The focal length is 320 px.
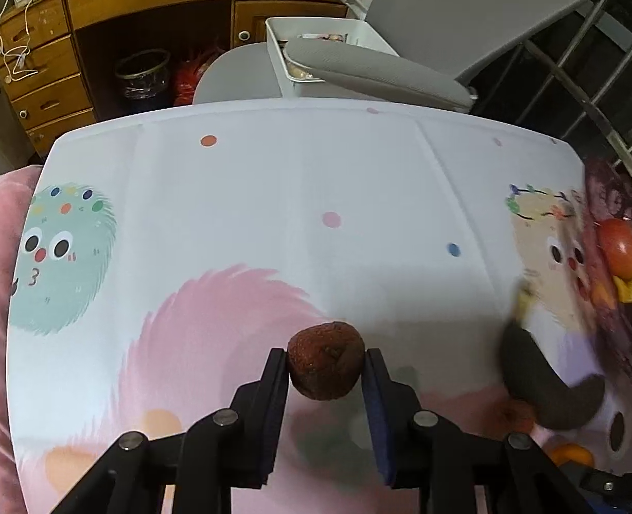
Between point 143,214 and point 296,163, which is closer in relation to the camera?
point 143,214

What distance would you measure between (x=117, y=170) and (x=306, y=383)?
20.6 cm

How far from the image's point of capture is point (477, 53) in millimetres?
356

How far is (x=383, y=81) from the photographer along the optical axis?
28.4cm

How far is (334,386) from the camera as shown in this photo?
0.108 meters

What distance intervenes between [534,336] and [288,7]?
3.195 ft

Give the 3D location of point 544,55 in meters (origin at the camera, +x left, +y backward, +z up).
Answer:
(-0.480, -0.438, 0.442)

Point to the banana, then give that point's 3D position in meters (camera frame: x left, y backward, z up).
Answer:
[543,383], at (-0.144, -0.151, -0.078)

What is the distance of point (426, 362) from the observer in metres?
0.172

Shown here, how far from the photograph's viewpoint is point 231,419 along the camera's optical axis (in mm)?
75

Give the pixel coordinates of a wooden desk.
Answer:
[141, 22]

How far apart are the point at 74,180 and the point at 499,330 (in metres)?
0.337

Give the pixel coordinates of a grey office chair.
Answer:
(403,58)

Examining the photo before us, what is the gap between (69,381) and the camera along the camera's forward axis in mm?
131

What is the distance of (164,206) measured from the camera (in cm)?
19.2

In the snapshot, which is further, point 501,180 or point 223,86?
point 223,86

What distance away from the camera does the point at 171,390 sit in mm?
143

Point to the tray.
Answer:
(631, 290)

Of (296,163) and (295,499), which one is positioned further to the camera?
(296,163)

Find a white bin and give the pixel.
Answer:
(284,69)

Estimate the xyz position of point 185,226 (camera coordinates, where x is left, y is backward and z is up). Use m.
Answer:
(0.082, -0.187, 0.020)

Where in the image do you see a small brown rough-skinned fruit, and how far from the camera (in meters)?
[326, 360], 0.108 meters

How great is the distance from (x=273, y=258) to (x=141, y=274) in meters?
0.082
